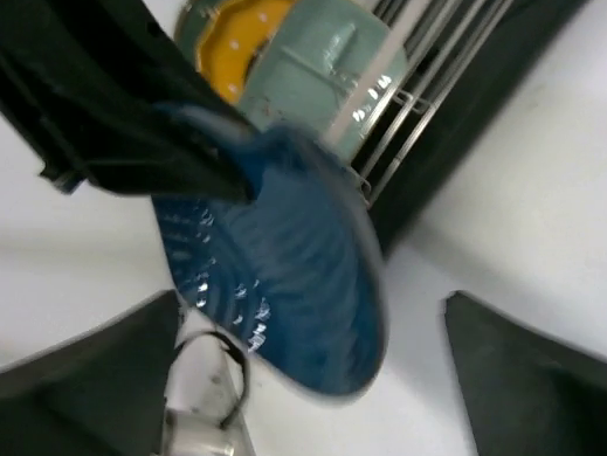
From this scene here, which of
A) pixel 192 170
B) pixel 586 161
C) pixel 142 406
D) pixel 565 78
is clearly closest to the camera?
pixel 142 406

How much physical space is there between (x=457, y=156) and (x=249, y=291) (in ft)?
0.86

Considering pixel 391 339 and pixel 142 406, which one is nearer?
pixel 142 406

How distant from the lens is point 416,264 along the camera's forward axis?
43.3 cm

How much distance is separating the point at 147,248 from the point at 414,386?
0.58 metres

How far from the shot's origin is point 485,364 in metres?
0.11

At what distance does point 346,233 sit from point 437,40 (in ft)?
1.12

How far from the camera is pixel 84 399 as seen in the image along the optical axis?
8.5 centimetres

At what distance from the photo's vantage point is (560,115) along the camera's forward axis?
366 millimetres

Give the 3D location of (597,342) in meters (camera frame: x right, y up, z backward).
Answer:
(0.184, -0.072, -0.278)

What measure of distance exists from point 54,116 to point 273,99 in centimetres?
29.7

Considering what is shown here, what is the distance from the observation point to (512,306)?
0.34 meters

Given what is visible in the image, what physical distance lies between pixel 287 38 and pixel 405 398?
34.9 centimetres

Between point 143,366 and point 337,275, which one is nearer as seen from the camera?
point 143,366

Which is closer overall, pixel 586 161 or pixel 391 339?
pixel 586 161

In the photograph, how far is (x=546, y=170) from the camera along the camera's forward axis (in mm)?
358

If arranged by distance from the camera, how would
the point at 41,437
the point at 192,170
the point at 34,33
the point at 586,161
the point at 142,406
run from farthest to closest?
the point at 586,161 > the point at 192,170 > the point at 34,33 > the point at 142,406 > the point at 41,437

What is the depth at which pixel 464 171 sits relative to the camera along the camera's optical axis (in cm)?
43.0

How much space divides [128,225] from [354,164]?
19.05 inches

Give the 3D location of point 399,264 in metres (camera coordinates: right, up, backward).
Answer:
(0.095, -0.037, -0.453)

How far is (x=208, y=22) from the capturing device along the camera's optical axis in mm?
533

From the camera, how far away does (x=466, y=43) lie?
0.41 m

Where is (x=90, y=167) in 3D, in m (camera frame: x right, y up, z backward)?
(-0.104, 0.030, -0.229)
